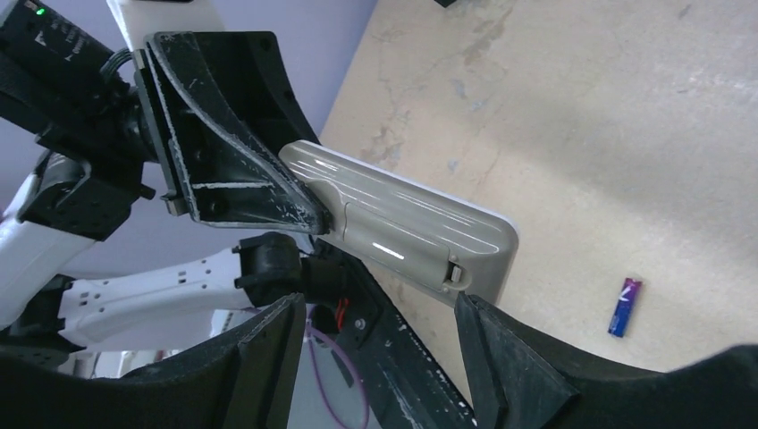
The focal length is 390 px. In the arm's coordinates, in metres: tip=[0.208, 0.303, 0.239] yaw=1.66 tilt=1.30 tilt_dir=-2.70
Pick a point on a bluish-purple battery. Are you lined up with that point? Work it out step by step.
Bluish-purple battery: pixel (633, 285)
Going straight down, the gripper lands at: (441, 295)
Offset right in the image ~ 0.014 m
Offset up in the image ~ 0.019 m
Image right, in the arm's axes = (cos(yaw), sin(yaw)) = (cos(1.66), sin(1.66)) = (-0.089, 0.996)
Image up, in the arm's axes = (-sin(yaw), cos(yaw)) = (-0.996, -0.089)
Move = offset right * image right + offset up * image up = 0.014 * (-0.089, 0.996) + 0.019 * (-0.996, -0.089) = (-0.020, 0.012) m
New position = tip + move = (0.208, 0.303) + (-0.020, 0.012) = (0.188, 0.315) m
Length of the move = sqrt((-0.020)**2 + 0.012**2) = 0.023 m
Lined up (within 0.02 m)? 0.023 >= 0.02, so no
